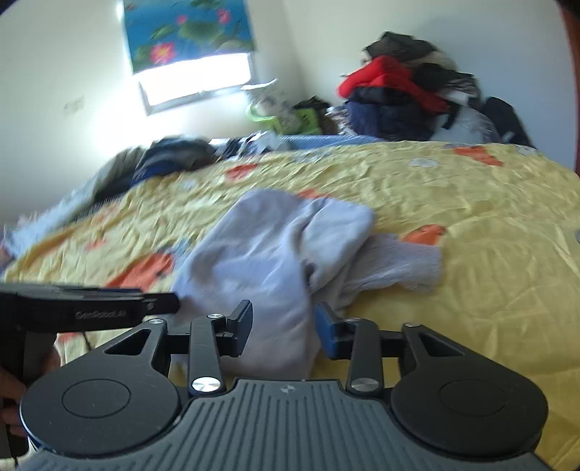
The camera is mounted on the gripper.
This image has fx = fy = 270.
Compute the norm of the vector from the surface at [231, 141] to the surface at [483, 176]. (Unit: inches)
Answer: 45.5
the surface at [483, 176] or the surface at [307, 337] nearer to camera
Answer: surface at [307, 337]
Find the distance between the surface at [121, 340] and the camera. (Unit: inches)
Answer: 2.8
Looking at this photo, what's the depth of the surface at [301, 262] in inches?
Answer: 7.8
